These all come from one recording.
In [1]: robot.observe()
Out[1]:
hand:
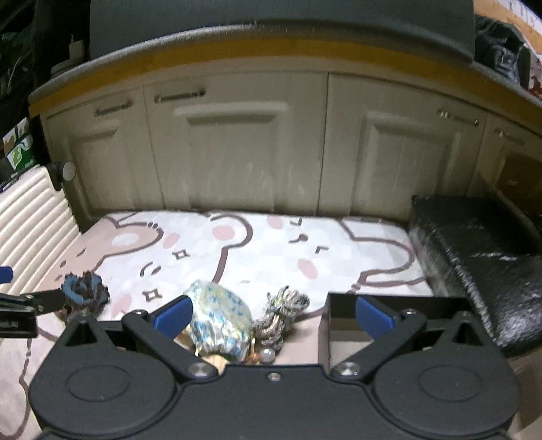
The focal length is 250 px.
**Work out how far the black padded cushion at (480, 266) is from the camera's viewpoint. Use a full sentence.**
Looking through the camera, the black padded cushion at (480, 266) is about 28.1cm away.

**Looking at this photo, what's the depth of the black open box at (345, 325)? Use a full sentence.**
In this image, the depth of the black open box at (345, 325) is roughly 29.2cm.

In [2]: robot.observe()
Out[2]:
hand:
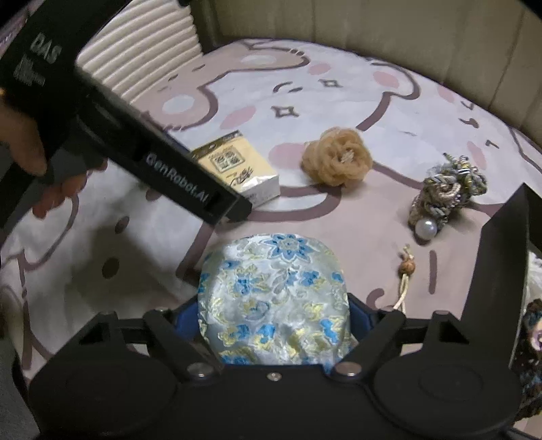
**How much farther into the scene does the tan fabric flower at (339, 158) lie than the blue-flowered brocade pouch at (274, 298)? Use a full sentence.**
The additional distance from the camera to the tan fabric flower at (339, 158), beyond the blue-flowered brocade pouch at (274, 298), is 7.9cm.

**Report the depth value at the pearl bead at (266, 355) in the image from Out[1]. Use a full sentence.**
Seen from the camera, the pearl bead at (266, 355) in the image from Out[1] lies at a depth of 25.9cm.

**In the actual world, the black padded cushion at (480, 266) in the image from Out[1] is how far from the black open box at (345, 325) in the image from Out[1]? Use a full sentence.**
The black padded cushion at (480, 266) in the image from Out[1] and the black open box at (345, 325) in the image from Out[1] are 22.6cm apart.

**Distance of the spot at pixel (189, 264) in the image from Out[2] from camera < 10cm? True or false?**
false

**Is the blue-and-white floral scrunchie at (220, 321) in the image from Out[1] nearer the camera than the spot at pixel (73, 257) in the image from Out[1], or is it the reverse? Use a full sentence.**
Measured from the camera, the closer of the blue-and-white floral scrunchie at (220, 321) in the image from Out[1] and the spot at pixel (73, 257) in the image from Out[1] is the blue-and-white floral scrunchie at (220, 321) in the image from Out[1].

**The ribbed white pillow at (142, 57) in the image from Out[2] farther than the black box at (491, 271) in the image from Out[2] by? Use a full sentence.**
Seen from the camera, the ribbed white pillow at (142, 57) in the image from Out[2] lies further off than the black box at (491, 271) in the image from Out[2] by about 19.7cm.

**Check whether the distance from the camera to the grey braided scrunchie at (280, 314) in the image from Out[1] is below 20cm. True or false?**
false

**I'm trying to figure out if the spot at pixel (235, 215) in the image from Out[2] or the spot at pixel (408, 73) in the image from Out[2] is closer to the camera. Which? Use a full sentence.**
For the spot at pixel (235, 215) in the image from Out[2] versus the spot at pixel (408, 73) in the image from Out[2], closer to the camera is the spot at pixel (235, 215) in the image from Out[2].

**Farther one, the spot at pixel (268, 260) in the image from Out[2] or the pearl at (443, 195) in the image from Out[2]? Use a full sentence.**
Of the spot at pixel (268, 260) in the image from Out[2] and the pearl at (443, 195) in the image from Out[2], the one with the larger depth is the pearl at (443, 195) in the image from Out[2].

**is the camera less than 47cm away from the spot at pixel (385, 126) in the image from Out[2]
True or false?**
true

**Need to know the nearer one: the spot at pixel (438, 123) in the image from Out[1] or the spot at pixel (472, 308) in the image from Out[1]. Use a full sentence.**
Depth-wise, of the spot at pixel (438, 123) in the image from Out[1] and the spot at pixel (472, 308) in the image from Out[1], the nearer is the spot at pixel (472, 308) in the image from Out[1].

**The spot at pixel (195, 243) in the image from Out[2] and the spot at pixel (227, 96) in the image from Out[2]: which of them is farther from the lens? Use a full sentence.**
Of the spot at pixel (195, 243) in the image from Out[2] and the spot at pixel (227, 96) in the image from Out[2], the more remote from the camera is the spot at pixel (227, 96) in the image from Out[2].

